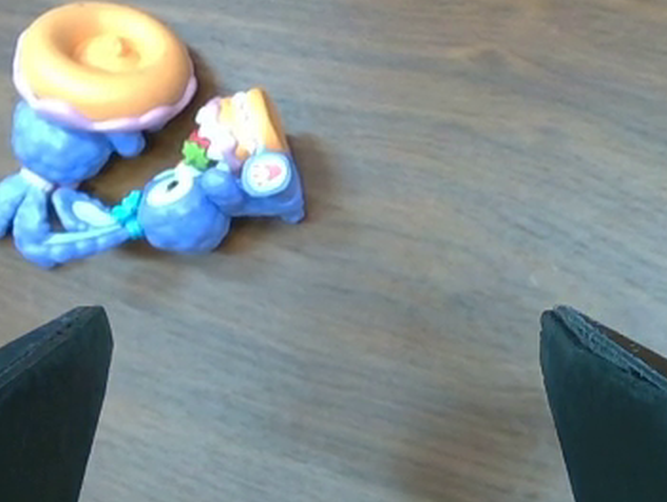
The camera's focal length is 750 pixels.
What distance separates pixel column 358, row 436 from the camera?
About 0.248m.
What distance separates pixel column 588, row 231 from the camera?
About 0.241m.
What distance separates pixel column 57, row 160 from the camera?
About 0.255m.
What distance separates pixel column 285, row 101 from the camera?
About 0.271m.
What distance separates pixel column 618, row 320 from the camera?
About 0.236m.
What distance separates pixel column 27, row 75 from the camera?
About 0.243m.
